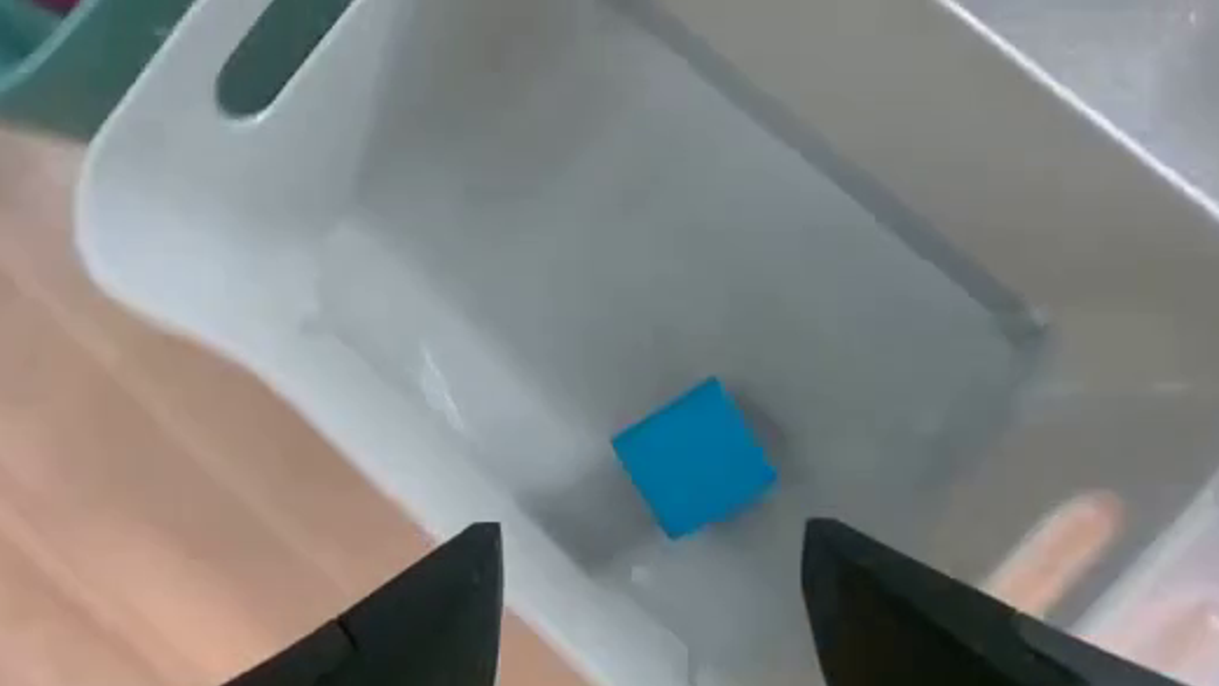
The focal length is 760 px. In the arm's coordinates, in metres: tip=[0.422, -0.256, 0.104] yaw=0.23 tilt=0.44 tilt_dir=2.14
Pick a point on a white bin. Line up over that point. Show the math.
White bin: at (1138, 303)
Spot straight below the gripper: (683, 515)
Error right in the image ≈ 0.096 m
Error up in the image ≈ 0.046 m
Image right, in the arm's axes = (cos(yaw), sin(yaw)) = (cos(0.23), sin(0.23)) = (0.974, 0.228)
Image up, in the arm's axes = (-sin(yaw), cos(yaw)) = (-0.228, 0.974)
Move = error right × image right + error up × image up = 0.096 × (0.974, 0.228) + 0.046 × (-0.228, 0.974) = (0.083, 0.067) m
Goal = tip + move = (0.422, -0.256) + (0.083, 0.067) = (0.505, -0.189) m
Length of the move = √(0.083² + 0.067²) = 0.107 m
Lined up to begin with (within 0.02 m)? 0.107 ≥ 0.02, so no
